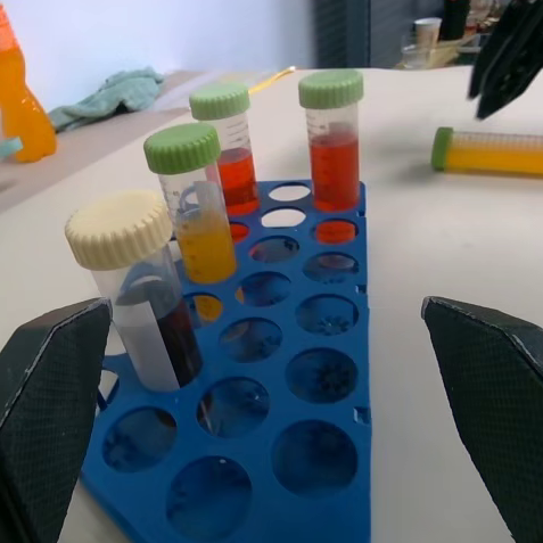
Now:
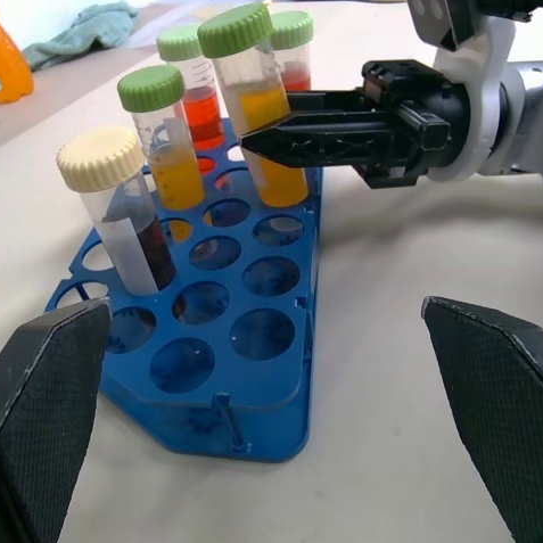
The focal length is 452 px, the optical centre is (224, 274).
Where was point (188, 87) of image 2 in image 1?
[223, 147]
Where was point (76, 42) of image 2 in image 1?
[102, 105]
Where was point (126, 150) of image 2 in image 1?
[150, 221]
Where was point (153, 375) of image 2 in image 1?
[170, 510]
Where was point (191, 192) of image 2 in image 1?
[222, 264]
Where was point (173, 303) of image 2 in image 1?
[198, 404]
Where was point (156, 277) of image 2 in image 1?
[178, 370]
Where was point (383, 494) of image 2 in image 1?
out of view
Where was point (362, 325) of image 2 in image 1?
[429, 433]
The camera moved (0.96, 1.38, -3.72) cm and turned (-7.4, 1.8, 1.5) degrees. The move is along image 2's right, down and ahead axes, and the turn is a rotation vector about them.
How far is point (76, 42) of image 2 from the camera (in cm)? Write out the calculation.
In image 1: (102, 105)
Lens distortion: small
Without the rotation = (102, 105) rotated by (7.4, -1.8, -1.5) degrees = (73, 36)
Parallax in y = 36 - 42 = -6 px, too small to triangulate
Estimated depth ≈ 68.1 cm
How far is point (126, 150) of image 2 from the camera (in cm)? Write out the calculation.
In image 1: (150, 221)
Lens distortion: small
Without the rotation = (150, 221) rotated by (7.4, -1.8, -1.5) degrees = (131, 162)
Parallax in y = 162 - 150 = 12 px
Pixels from centre = 162 - 274 = -112 px
Depth = (focal length * move down - pixels from centre * move ahead) / parallax = (452 * 1.38 - (-112) * (-3.72)) / 12 = (623.76 - 416.64) / 12 = 207.12 / 12 = 17.3 cm
